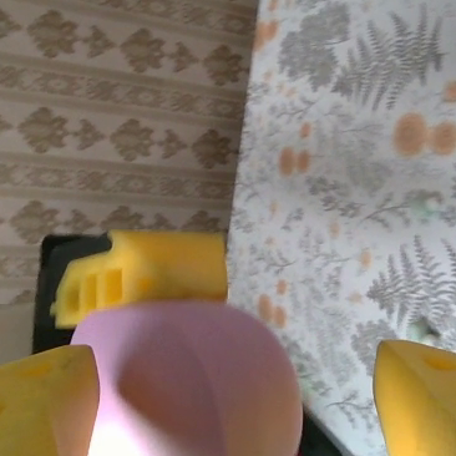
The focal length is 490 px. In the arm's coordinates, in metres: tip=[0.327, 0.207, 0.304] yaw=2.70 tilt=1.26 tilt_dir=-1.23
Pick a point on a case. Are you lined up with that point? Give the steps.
Case: pixel (190, 379)
Going straight down, the gripper lands at: (236, 364)
Gap right in the image ~ 0.002 m
Gap up in the image ~ -0.002 m
Image right, in the arm's axes = (cos(yaw), sin(yaw)) = (cos(2.70), sin(2.70)) = (-0.904, 0.427)
Image up, in the arm's axes = (-sin(yaw), cos(yaw)) = (-0.427, -0.904)
Move = gap right * image right + gap up * image up = 0.002 * (-0.904, 0.427) + (-0.002) * (-0.427, -0.904) = (-0.001, 0.003) m
Goal = tip + move = (0.327, 0.207) + (-0.001, 0.003) = (0.326, 0.210) m
Length of the move = sqrt((-0.001)**2 + 0.003**2) = 0.003 m
Lined up (within 0.02 m)? 0.003 < 0.02, so yes
